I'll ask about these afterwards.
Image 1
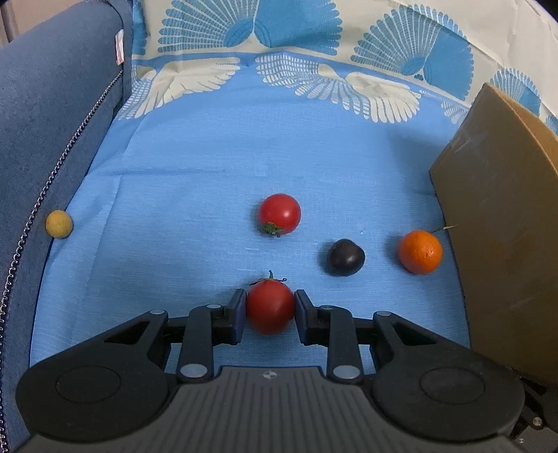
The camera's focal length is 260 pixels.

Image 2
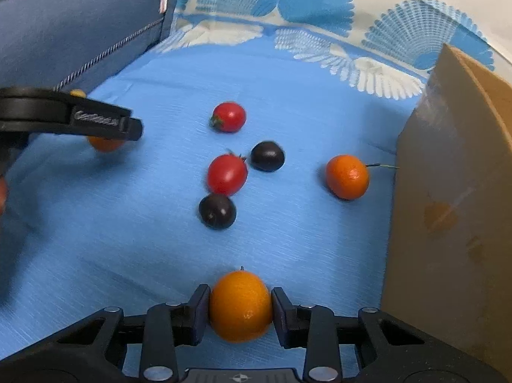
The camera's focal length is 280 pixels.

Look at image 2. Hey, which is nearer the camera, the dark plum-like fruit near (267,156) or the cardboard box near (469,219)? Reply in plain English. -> Of the dark plum-like fruit near (267,156) and the cardboard box near (469,219), the camera is closer to the cardboard box.
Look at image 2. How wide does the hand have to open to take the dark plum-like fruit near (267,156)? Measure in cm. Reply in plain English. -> The dark plum-like fruit near (267,156) is roughly 3.0cm across.
